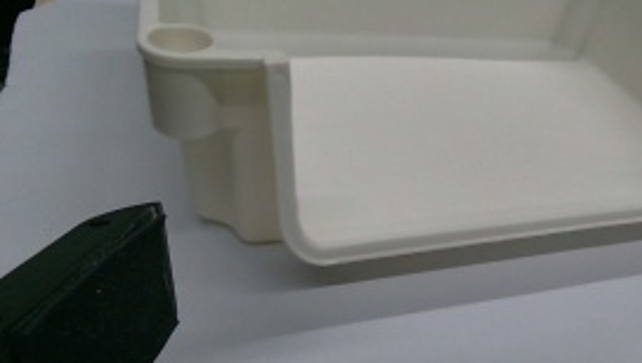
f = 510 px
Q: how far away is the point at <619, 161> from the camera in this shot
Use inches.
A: 10.2 in
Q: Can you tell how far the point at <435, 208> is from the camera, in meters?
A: 0.217 m
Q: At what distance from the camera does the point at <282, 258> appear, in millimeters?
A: 187 mm
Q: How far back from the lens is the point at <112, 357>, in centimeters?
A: 7.6 cm
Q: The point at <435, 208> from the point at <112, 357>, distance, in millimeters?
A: 163 mm
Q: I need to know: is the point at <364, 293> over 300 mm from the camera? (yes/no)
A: No
